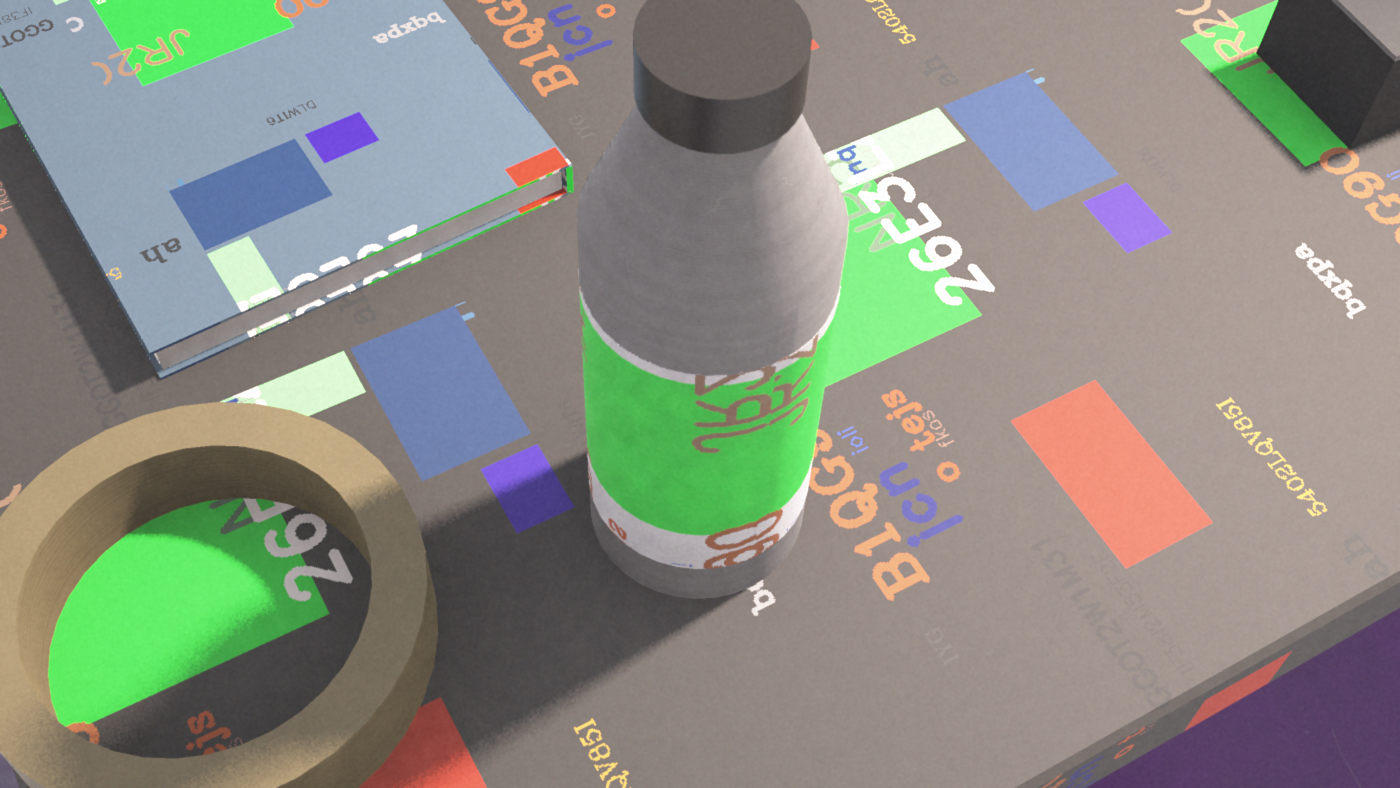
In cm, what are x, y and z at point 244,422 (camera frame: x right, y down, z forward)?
(-10.6, 0.7, 38.7)

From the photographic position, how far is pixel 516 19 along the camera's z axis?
1.634 feet

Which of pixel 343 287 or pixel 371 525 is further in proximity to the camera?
pixel 343 287

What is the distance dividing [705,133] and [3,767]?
0.979m

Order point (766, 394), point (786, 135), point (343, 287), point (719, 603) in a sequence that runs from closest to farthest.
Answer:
1. point (786, 135)
2. point (766, 394)
3. point (719, 603)
4. point (343, 287)

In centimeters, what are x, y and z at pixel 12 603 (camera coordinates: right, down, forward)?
(-14.9, 4.5, 35.9)

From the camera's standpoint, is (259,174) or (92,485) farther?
(259,174)

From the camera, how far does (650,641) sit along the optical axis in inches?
15.16

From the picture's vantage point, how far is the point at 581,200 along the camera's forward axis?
0.316 meters

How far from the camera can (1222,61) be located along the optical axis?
0.497 m

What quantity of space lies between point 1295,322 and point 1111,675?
0.396 ft

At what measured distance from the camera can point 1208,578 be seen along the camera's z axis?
399 millimetres

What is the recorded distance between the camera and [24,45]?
0.470 m

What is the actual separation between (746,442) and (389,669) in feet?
0.299

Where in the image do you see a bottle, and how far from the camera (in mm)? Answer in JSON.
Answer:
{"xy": [708, 298], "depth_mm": 299}

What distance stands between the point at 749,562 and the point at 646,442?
5.6 cm

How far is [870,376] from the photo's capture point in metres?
0.429

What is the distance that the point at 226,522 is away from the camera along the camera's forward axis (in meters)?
0.399
